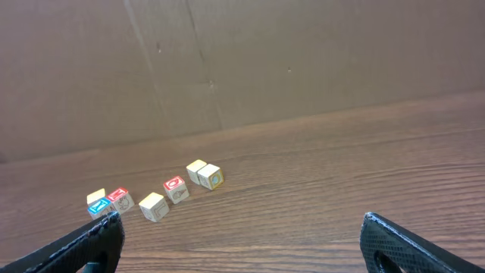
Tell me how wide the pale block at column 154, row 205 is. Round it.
4 cm
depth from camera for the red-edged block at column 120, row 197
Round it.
42 cm
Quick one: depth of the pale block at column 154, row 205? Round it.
38 cm
